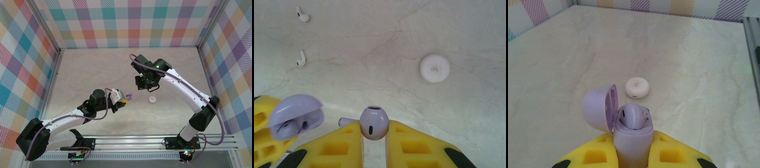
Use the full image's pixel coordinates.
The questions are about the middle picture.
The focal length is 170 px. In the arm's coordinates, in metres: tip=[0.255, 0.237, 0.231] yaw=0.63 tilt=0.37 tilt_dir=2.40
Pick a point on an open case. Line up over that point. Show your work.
Open case: pixel (296, 116)
Spot straight below the gripper: (374, 131)
Offset right in the picture ≈ -0.072 m
Offset up in the picture ≈ -0.012 m, after correcting for the viewing angle (in raw pixels, the point is above the landing spot)
Picture right, in the arm's axes = (cos(yaw), sin(yaw)) = (cos(0.63), sin(0.63)) = (0.808, 0.589)
Picture up, in the arm's axes = (-sin(yaw), cos(yaw)) = (-0.589, 0.808)
Move = offset right × picture right + offset up × picture up = -0.072 × (0.808, 0.589) + (-0.012) × (-0.589, 0.808) = (-0.051, -0.052) m
Target = tip + move = (0.255, 0.237) + (-0.051, -0.052) = (0.204, 0.185) m
Distance to move = √((-0.051)² + (-0.052)²) = 0.073 m
Lined up to begin with (within 0.02 m)? 0.073 ≥ 0.02, so no
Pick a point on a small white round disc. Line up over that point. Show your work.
Small white round disc: pixel (434, 68)
Spot straight below the gripper: (374, 131)
Offset right in the picture ≈ 0.086 m
Offset up in the picture ≈ 0.015 m
Picture right, in the arm's axes = (cos(yaw), sin(yaw)) = (cos(0.63), sin(0.63)) = (0.808, 0.589)
Picture up, in the arm's axes = (-sin(yaw), cos(yaw)) = (-0.589, 0.808)
Move = offset right × picture right + offset up × picture up = 0.086 × (0.808, 0.589) + 0.015 × (-0.589, 0.808) = (0.061, 0.063) m
Target = tip + move = (0.255, 0.237) + (0.061, 0.063) = (0.316, 0.300) m
Distance to move = √(0.061² + 0.063²) = 0.088 m
Lined up to begin with (within 0.02 m)? 0.088 ≥ 0.02, so no
